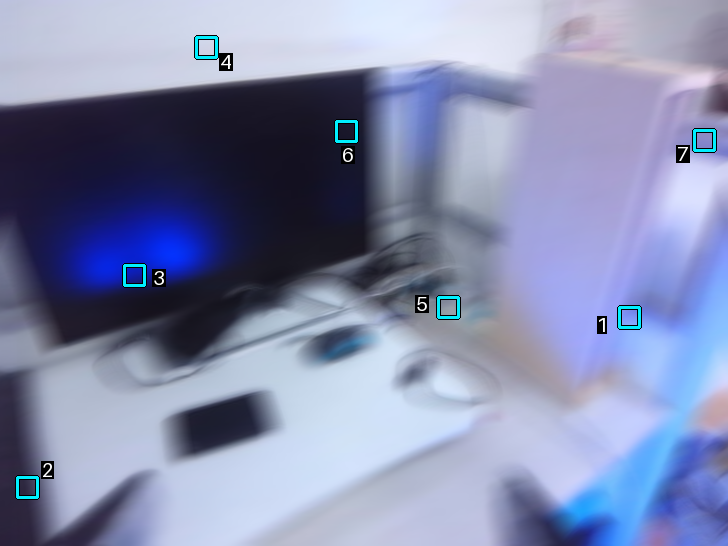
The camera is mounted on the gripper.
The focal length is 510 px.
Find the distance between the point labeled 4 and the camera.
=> 796 millimeters
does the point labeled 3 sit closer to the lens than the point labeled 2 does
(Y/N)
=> N
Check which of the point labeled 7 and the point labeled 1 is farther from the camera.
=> the point labeled 1
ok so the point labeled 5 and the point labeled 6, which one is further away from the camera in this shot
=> the point labeled 5
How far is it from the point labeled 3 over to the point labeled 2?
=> 287 millimeters
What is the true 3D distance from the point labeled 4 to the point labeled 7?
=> 712 millimeters
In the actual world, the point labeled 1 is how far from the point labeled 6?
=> 536 millimeters
